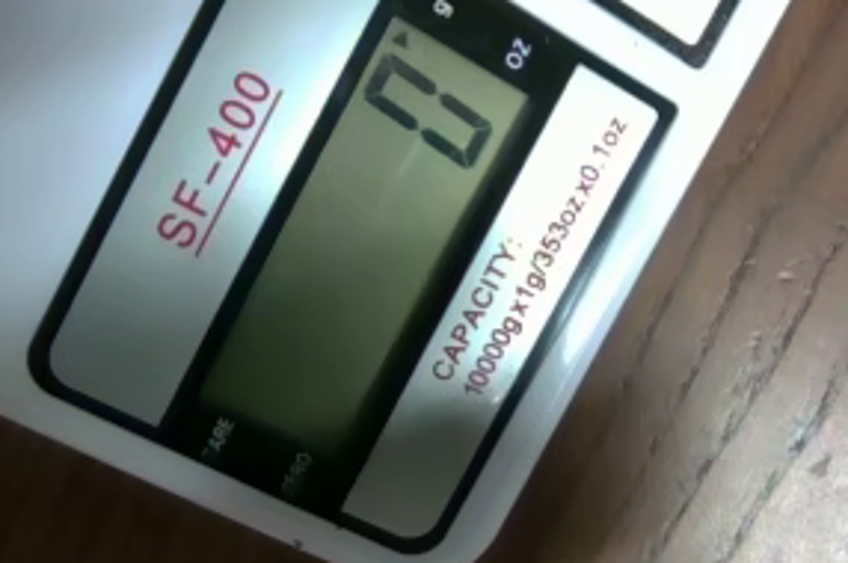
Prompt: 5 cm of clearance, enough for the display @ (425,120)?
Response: Yes

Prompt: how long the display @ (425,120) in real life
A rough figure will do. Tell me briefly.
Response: Tip to tip, the display @ (425,120) measures about 5 cm.

